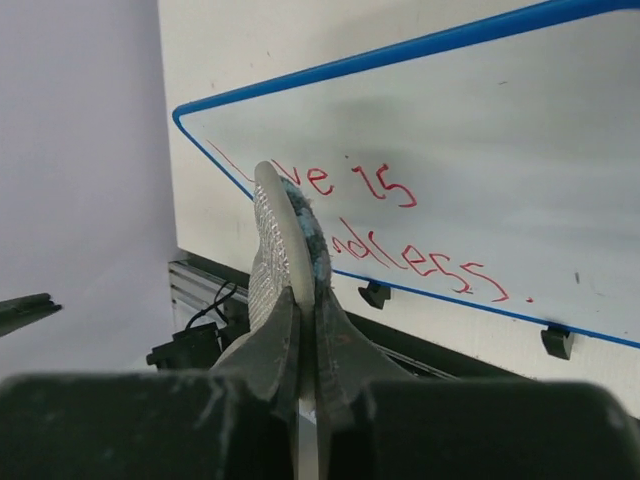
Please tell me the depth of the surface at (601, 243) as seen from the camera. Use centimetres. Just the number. 18.7
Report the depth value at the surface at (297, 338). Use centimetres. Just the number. 10.0
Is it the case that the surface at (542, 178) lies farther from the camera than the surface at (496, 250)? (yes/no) No
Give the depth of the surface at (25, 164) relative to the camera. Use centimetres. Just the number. 62.5
